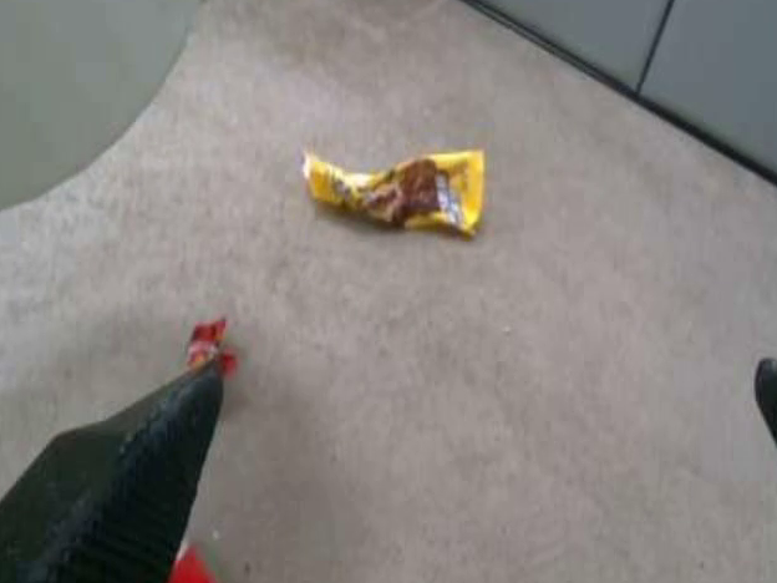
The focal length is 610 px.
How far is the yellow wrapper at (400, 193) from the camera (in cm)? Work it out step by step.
Real size: about 18.6 cm
Edge pixels: (310, 193), (482, 193)
Size in pixels = 482 - 310 = 172 px
Depth = focal length * real size / size in pixels = 610 * 18.6 / 172 = 66.0 cm
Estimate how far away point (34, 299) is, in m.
0.472
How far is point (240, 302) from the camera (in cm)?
53.3
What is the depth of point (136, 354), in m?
0.470
